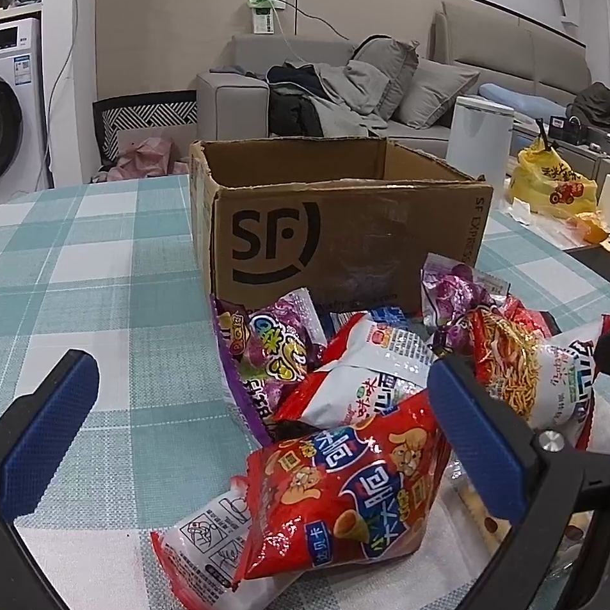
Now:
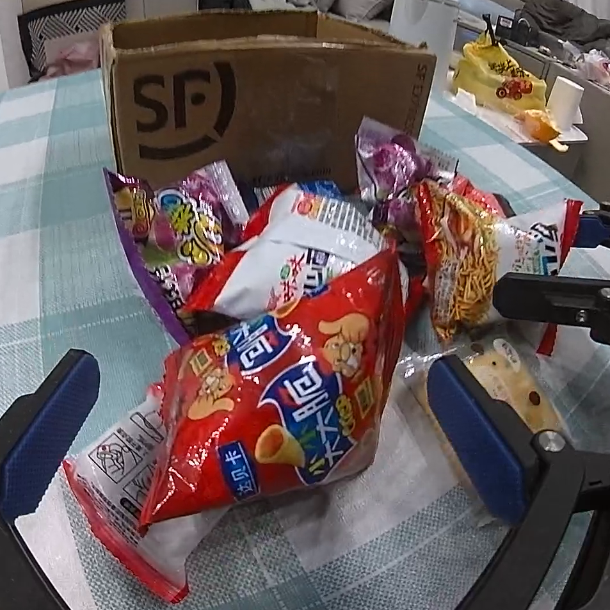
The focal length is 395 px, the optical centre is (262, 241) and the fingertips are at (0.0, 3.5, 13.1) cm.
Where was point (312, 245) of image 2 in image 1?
[383, 370]
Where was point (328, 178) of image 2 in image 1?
[394, 303]
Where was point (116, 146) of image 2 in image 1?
[212, 269]
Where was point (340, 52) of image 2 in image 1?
[410, 192]
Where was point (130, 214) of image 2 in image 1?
[229, 334]
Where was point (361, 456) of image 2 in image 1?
[411, 539]
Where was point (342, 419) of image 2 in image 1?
[401, 508]
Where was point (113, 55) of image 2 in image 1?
[215, 188]
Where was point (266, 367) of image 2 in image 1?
[347, 466]
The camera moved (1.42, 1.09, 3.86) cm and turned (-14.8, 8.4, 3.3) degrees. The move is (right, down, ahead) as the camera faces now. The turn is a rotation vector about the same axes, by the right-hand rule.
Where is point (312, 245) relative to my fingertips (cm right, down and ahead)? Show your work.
In image 1: (383, 370)
Lens distortion: too large to triangulate
Depth: about 17.3 cm
Right of the camera = (x - centre x) * depth / focal length = (312 - 262) * 17.3 / 395 = 2.2 cm
Down from the camera = (y - centre y) * depth / focal length = (245 - 241) * 17.3 / 395 = 0.2 cm
From the fingertips = (right, down, depth) - fingertips = (2.2, 0.2, 17.3) - (0.0, 3.5, 13.1) = (2.2, -3.3, 4.2) cm
Would closing now pinch that exact spot? no
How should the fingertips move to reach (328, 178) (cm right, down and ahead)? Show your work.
In image 1: (394, 303)
Lens distortion: too large to triangulate
Depth: about 30.7 cm
Right of the camera: about 5.3 cm
Down from the camera: about -5.0 cm
From the fingertips = (right, down, depth) - fingertips = (5.3, -5.0, 30.7) - (0.0, 3.5, 13.1) = (5.3, -8.5, 17.6) cm
Would closing now pinch that exact spot? no
